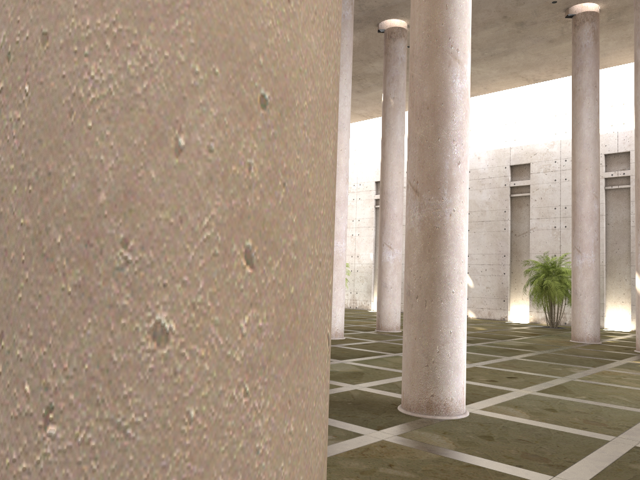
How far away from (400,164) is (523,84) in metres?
9.59

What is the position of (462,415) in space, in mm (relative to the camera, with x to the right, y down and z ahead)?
(1740, 2136, 6753)

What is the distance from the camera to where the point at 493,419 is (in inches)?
263

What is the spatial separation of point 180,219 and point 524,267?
2672cm

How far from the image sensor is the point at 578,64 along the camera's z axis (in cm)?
1739

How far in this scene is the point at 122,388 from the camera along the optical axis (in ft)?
2.60

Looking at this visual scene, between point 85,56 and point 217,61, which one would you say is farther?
point 217,61

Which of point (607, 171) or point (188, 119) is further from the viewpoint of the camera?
point (607, 171)

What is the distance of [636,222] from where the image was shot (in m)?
15.0

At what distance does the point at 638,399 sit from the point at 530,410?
2221 millimetres

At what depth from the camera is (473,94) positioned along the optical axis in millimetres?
25806

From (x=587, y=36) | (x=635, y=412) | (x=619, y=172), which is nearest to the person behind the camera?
(x=635, y=412)

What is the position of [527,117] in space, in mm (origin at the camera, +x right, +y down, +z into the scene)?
(9724, -5717, 25934)

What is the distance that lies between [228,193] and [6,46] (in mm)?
395

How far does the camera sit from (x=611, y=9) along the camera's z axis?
57.8 feet

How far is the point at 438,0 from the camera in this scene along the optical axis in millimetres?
7039

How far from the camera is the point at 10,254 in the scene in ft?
2.63

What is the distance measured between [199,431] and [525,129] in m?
27.5

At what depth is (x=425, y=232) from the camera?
686 centimetres

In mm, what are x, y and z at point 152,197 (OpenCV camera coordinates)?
(-248, -63, 819)

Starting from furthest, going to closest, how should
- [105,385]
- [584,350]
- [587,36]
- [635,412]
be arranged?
[587,36], [584,350], [635,412], [105,385]

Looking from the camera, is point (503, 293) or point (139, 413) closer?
point (139, 413)

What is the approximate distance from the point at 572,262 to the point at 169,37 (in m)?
18.2
